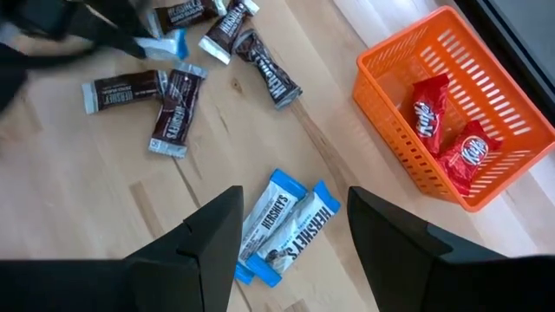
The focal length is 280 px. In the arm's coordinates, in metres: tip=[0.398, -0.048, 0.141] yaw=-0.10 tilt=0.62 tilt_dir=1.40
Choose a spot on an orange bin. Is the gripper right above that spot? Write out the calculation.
Orange bin: pixel (436, 48)
Spot straight below the gripper: (280, 217)
Error right in the image ≈ 0.156 m
Error up in the image ≈ 0.164 m
Image right, in the arm's axes = (cos(yaw), sin(yaw)) = (cos(-0.10), sin(-0.10)) = (0.995, -0.100)
Image up, in the arm's axes = (-sin(yaw), cos(yaw)) = (0.100, 0.995)
Move = error right × image right + error up × image up = 0.156 × (0.995, -0.100) + 0.164 × (0.100, 0.995) = (0.172, 0.148) m
Target = tip + move = (0.398, -0.048) + (0.172, 0.148) = (0.570, 0.100) m
Length of the move = √(0.172² + 0.148²) = 0.227 m
Lined up (within 0.02 m)? 0.227 ≥ 0.02, so no
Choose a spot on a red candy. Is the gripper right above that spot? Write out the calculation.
Red candy: pixel (430, 89)
Spot straight below the gripper: (280, 217)
Error right in the image ≈ 0.142 m
Error up in the image ≈ 0.118 m
Image right, in the arm's axes = (cos(yaw), sin(yaw)) = (cos(-0.10), sin(-0.10)) = (0.995, -0.100)
Image up, in the arm's axes = (-sin(yaw), cos(yaw)) = (0.100, 0.995)
Move = error right × image right + error up × image up = 0.142 × (0.995, -0.100) + 0.118 × (0.100, 0.995) = (0.153, 0.103) m
Target = tip + move = (0.398, -0.048) + (0.153, 0.103) = (0.551, 0.055) m
Length of the move = √(0.153² + 0.103²) = 0.184 m
Lined up (within 0.02 m)? 0.184 ≥ 0.02, so no
